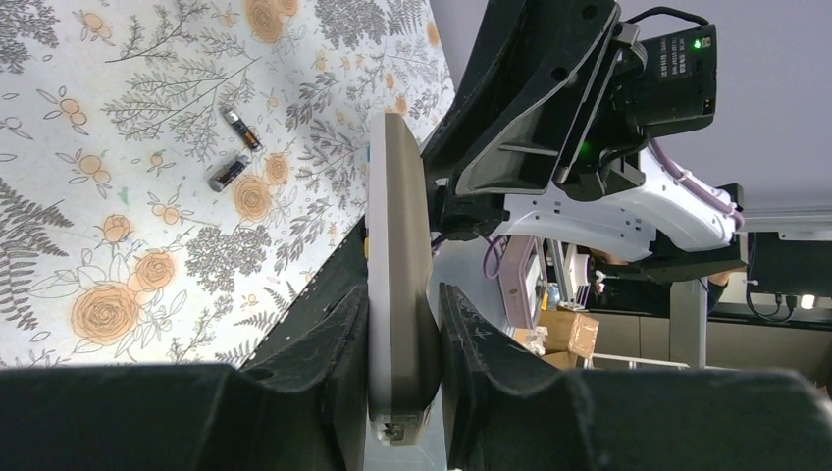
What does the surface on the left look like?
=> It is a white covering printed with orange flowers and grey leafy sprigs.
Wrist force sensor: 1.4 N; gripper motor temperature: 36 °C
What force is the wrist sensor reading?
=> The wrist force sensor reads 1.4 N.
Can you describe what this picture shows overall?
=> A black gripper holds a long, pale object upright beside a table with a floral covering, where two small batteries are lying. A white and black robot arm reaches in from the right. Behind it is a cluttered room with cardboard boxes and some shelving or framework.
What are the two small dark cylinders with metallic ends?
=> Batteries
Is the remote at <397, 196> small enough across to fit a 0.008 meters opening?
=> No.
